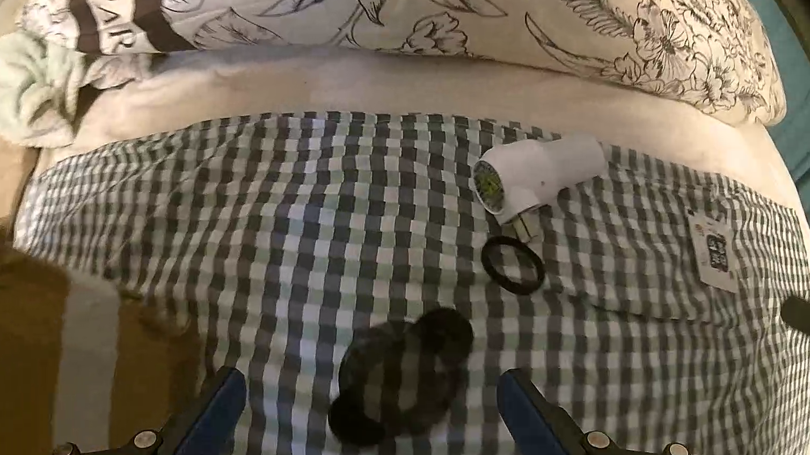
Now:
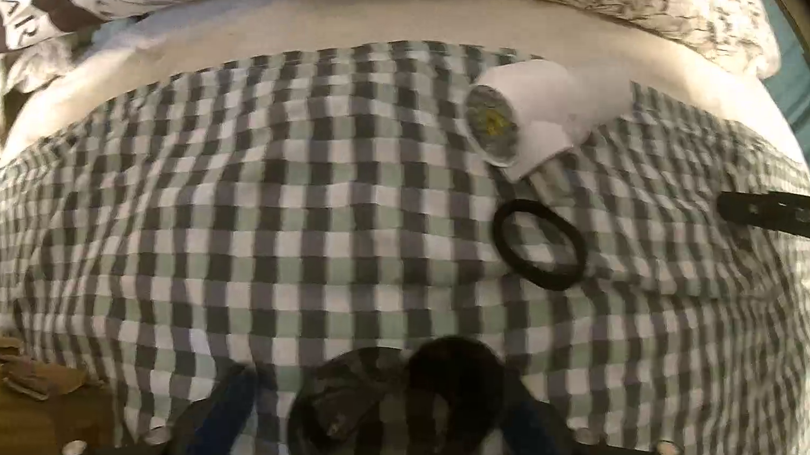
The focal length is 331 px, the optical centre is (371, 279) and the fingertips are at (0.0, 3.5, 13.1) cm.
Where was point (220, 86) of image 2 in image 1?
[303, 131]
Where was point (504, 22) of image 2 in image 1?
[516, 95]
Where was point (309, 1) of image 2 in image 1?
[368, 64]
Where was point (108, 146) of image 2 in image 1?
[211, 161]
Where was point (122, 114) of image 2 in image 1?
[217, 135]
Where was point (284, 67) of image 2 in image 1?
[351, 124]
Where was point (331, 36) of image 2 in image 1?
[384, 98]
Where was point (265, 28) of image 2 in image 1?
[332, 82]
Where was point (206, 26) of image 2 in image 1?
[281, 69]
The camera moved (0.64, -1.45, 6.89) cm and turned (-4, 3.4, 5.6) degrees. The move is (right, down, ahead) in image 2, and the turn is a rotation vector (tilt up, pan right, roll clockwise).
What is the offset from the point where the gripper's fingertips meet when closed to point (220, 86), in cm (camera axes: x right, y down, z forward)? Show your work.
In image 1: (303, 131)
Lens distortion: too large to triangulate
Depth by eye ≈ 14.0 cm
Right of the camera ≈ -8.0 cm
Down from the camera ≈ -10.2 cm
Offset = (right, down, depth) − fingertips = (-8.0, -10.2, 14.0) − (0.0, 3.5, 13.1) = (-8.0, -13.7, 0.9) cm
Would the fingertips close on that exact spot? no
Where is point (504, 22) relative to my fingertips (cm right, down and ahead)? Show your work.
In image 1: (516, 95)
Lens distortion: too large to triangulate
Depth by eye ≈ 15.1 cm
Right of the camera ≈ 8.5 cm
Down from the camera ≈ -16.4 cm
Offset = (right, down, depth) − fingertips = (8.5, -16.4, 15.1) − (0.0, 3.5, 13.1) = (8.5, -19.9, 2.0) cm
Would the fingertips close on that exact spot? no
